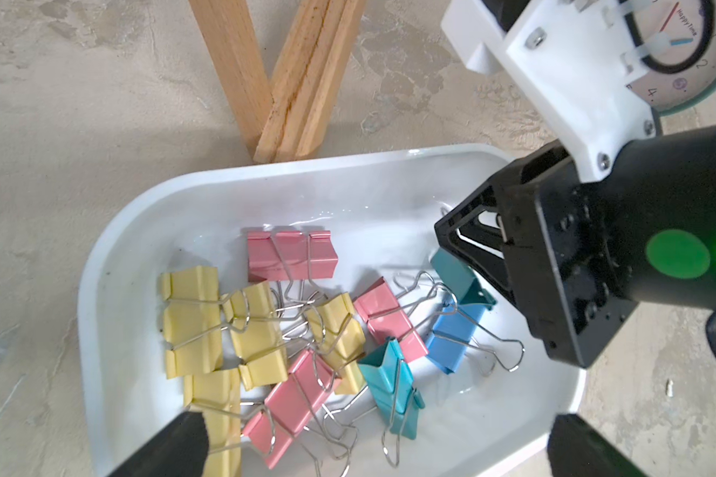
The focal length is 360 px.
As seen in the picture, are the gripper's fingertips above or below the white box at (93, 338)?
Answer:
below
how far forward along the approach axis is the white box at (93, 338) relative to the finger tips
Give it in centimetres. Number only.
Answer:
3.5
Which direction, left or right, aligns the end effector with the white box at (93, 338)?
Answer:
left
